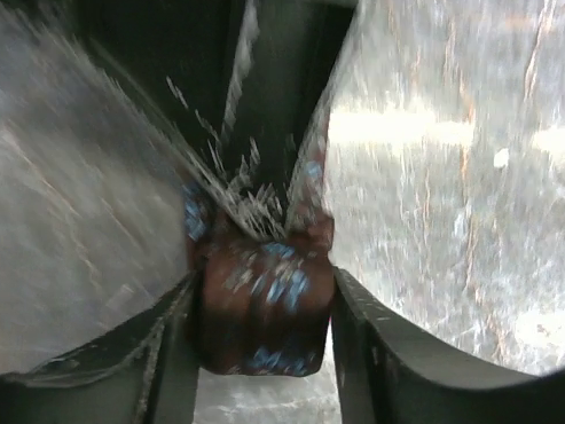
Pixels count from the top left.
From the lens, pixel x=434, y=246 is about 17cm away.
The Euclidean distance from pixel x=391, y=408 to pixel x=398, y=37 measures 14cm.
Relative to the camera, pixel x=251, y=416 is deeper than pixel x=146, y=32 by 6cm.
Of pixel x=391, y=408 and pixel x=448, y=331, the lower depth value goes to pixel x=391, y=408.
